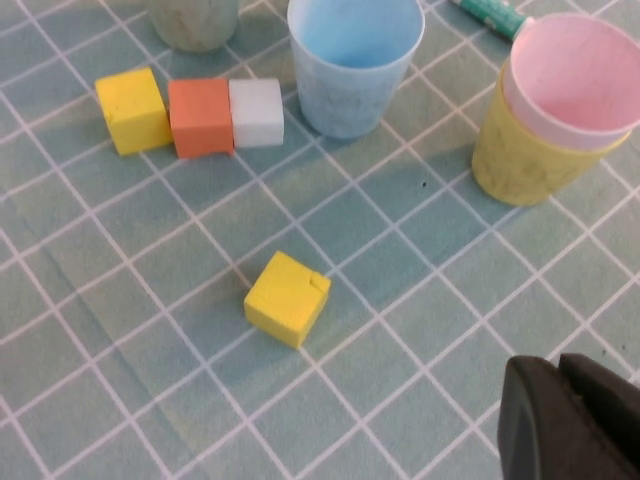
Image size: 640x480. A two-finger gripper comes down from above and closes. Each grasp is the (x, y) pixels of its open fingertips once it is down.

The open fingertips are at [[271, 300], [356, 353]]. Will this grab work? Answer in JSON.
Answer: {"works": false, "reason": "finger_hits_object"}

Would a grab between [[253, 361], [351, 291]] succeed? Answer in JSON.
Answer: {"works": true}

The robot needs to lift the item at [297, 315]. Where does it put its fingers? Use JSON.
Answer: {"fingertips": [[245, 284], [329, 335]]}

